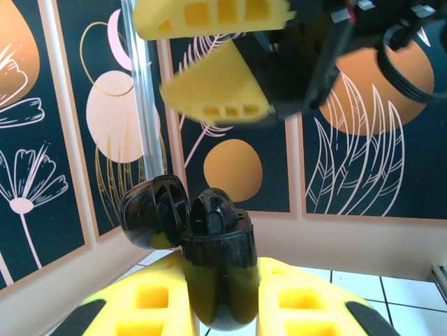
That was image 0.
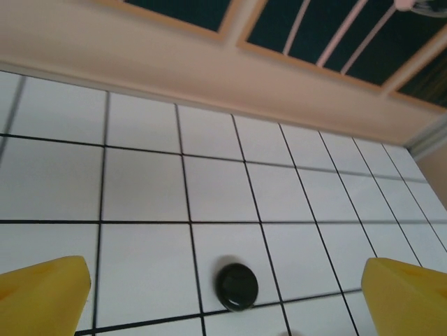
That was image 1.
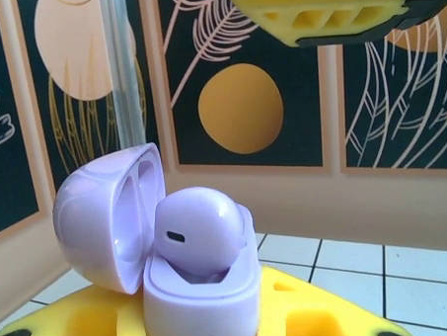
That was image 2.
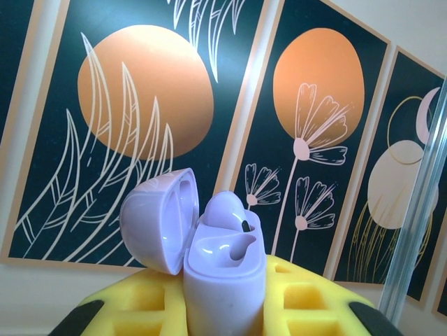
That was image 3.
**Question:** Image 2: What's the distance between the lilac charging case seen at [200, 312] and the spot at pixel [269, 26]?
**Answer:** Approximately 9.9 centimeters.

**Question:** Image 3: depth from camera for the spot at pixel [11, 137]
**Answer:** Approximately 40.6 centimeters.

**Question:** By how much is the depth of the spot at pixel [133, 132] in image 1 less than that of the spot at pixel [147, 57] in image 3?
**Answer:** 9.4 centimeters.

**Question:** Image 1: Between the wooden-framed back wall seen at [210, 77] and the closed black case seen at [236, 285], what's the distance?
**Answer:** Approximately 31.2 centimeters.

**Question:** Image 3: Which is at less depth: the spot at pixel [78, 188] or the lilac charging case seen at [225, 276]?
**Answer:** The lilac charging case seen at [225, 276].

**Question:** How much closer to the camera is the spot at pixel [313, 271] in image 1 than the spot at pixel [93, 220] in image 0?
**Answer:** 30.7 centimeters.

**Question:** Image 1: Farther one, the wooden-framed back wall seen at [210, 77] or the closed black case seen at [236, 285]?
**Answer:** The wooden-framed back wall.

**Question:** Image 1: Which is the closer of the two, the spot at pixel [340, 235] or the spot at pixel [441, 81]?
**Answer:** The spot at pixel [340, 235].

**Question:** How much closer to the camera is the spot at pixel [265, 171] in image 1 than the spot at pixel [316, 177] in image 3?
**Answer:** 21.0 centimeters.

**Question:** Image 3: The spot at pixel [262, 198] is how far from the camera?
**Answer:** Approximately 59.2 centimeters.

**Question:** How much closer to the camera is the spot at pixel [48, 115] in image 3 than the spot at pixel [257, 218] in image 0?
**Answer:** 36.0 centimeters.

